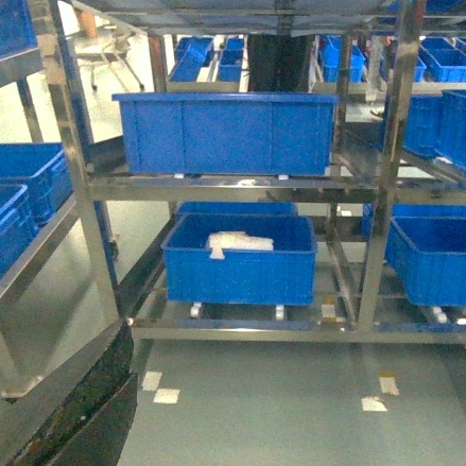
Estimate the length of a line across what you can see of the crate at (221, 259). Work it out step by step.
Physical size ≈ 40.2 cm
Edges: (164, 258), (314, 261)
Size in pixels = √((314 - 164)² + (261 - 258)²) = 150 px
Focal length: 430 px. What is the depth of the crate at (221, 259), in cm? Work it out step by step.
Distance = focal length × physical size / size in pixels = 430 × 40.2 / 150 = 115.2 cm
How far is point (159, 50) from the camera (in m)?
1.427
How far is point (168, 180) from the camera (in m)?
0.938
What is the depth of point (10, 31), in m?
1.166
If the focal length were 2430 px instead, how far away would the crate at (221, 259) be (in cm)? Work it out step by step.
Distance = focal length × physical size / size in pixels = 2430 × 40.2 / 150 = 651.2 cm
